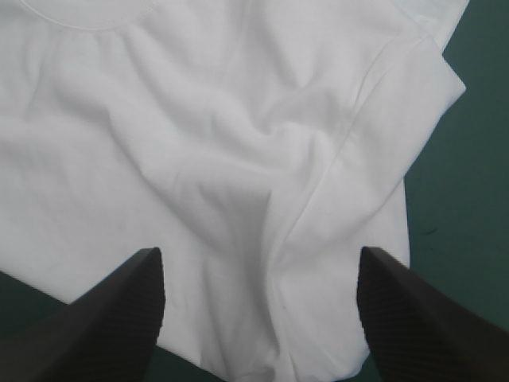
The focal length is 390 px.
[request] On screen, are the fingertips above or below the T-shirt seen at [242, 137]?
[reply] Below.
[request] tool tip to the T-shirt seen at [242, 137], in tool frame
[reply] 0.9cm left / 0.3cm up / 15.0cm forward.
